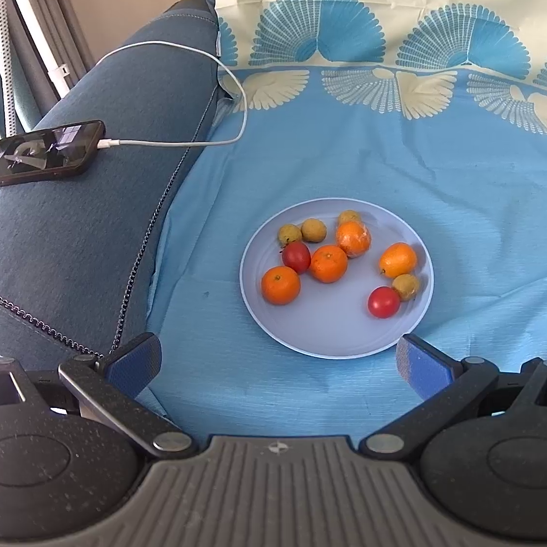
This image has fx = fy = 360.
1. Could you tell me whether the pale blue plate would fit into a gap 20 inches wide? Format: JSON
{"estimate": true}
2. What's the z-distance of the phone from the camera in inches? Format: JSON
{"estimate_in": 11.6}
